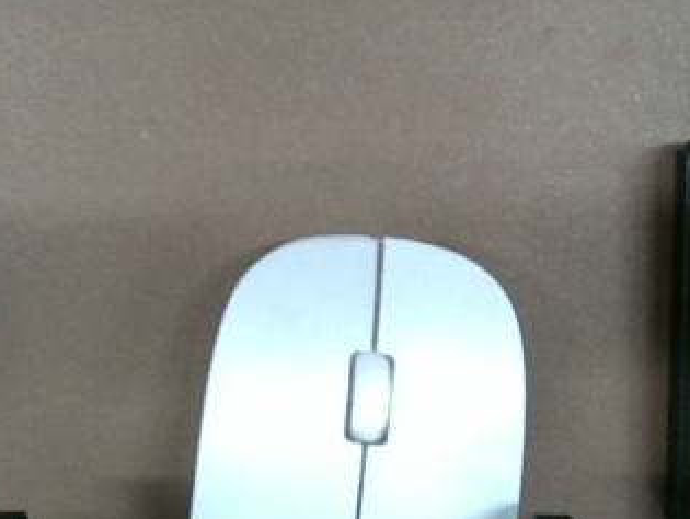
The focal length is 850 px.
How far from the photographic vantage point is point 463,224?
0.16 metres

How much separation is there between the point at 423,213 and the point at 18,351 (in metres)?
0.08

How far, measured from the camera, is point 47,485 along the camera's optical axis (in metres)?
0.17

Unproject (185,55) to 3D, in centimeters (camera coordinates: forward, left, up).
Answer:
(15.8, 3.0, 3.8)

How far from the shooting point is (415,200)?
0.16 metres

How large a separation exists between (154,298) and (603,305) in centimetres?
8.7

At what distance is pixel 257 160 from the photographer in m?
0.16

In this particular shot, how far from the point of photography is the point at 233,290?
0.534 feet

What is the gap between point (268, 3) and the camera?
0.16 metres

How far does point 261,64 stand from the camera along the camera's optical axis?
0.16 m

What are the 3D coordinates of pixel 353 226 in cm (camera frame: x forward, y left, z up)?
(16.2, -0.2, 0.6)

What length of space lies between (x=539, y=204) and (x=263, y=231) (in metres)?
0.05

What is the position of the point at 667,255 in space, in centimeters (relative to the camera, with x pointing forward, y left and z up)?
(16.5, -6.2, 0.1)

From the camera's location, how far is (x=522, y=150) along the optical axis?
0.531 ft

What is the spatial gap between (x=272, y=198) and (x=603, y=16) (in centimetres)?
7.1

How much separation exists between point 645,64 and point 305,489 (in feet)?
0.33

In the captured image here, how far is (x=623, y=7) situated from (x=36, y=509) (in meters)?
0.15

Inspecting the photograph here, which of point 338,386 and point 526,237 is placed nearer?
point 338,386

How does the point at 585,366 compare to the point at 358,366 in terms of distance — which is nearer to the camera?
the point at 358,366

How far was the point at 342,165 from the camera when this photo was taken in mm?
161
